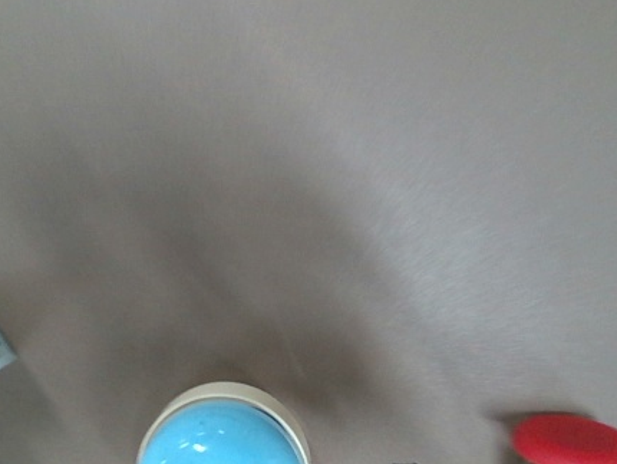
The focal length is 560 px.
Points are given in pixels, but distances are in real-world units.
From the spot at column 360, row 91 to the spot at column 593, row 193 it is 8.7 cm.
The depth of the spot at column 59, row 121 is 19.9 cm.
In this image, the depth of the spot at column 56, row 216 is roughly 20.0 cm.
In this image, the depth of the spot at column 205, row 36 is roughly 19.8 cm.
